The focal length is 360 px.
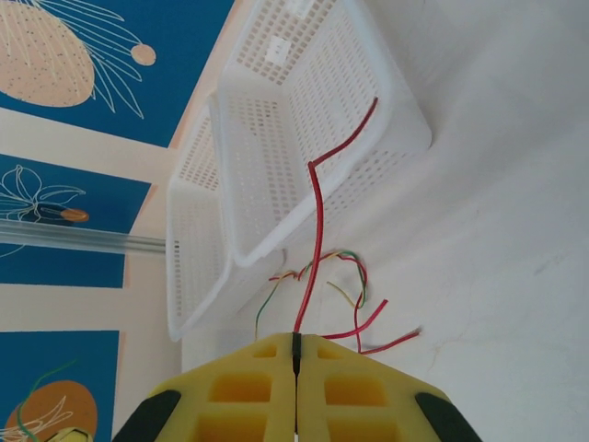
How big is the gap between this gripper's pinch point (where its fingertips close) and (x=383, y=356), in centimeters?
28.2

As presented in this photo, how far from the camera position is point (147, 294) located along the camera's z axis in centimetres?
95.9

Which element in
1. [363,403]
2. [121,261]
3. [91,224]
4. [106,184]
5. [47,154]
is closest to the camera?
[363,403]

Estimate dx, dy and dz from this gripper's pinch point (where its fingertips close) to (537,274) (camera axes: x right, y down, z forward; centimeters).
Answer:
(16.5, 0.3, 15.0)

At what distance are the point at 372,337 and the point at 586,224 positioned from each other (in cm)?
20.6

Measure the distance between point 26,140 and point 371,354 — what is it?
68.1 cm

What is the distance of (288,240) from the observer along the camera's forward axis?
14.84 inches

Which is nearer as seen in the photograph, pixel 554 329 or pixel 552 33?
pixel 554 329

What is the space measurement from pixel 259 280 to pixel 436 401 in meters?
0.46

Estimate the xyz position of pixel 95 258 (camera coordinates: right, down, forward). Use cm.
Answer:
(-51.2, 9.7, 93.2)

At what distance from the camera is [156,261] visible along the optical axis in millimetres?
1018

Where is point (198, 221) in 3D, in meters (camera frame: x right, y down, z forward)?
(-0.190, 0.001, 0.729)

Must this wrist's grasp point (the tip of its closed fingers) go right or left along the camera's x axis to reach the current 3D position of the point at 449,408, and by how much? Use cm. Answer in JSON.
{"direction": "right", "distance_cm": 2.5}

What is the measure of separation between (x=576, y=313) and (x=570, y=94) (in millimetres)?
145

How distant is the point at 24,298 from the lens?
2.652 ft

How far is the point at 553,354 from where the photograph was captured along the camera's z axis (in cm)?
22.9

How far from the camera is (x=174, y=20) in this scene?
49.8 centimetres

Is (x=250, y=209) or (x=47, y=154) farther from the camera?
(x=47, y=154)

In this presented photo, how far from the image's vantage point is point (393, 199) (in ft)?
1.19

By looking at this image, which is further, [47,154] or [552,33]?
[47,154]

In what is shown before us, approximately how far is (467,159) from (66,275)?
0.93 meters

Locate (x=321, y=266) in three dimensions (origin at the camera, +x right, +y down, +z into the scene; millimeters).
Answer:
(36, 56, 446)

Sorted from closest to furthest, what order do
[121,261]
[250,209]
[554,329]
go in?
1. [554,329]
2. [250,209]
3. [121,261]

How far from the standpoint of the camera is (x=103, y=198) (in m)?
0.82

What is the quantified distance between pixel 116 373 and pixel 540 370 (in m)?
0.86

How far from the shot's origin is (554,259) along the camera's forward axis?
0.24 meters

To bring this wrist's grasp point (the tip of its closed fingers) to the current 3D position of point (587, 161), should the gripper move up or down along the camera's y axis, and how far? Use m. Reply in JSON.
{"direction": "up", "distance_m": 0.072}
